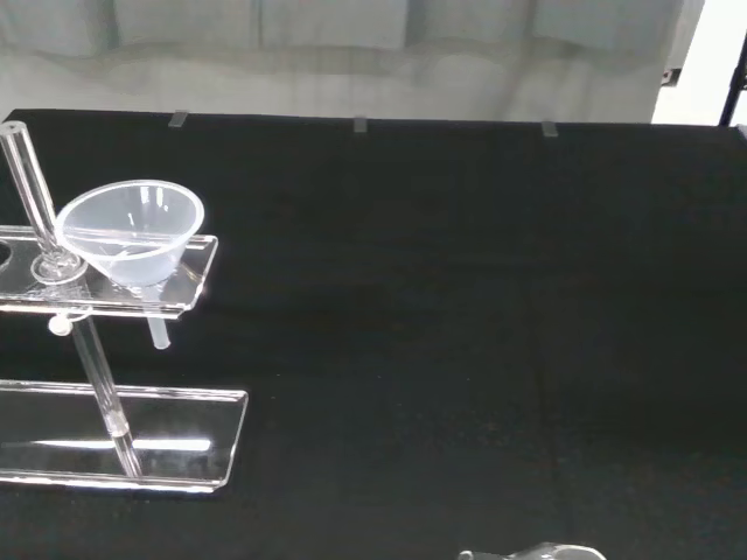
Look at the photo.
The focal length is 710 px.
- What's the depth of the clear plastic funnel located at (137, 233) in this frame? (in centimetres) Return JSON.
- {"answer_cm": 49.1}
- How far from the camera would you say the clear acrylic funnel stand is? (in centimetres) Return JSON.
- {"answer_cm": 59.8}
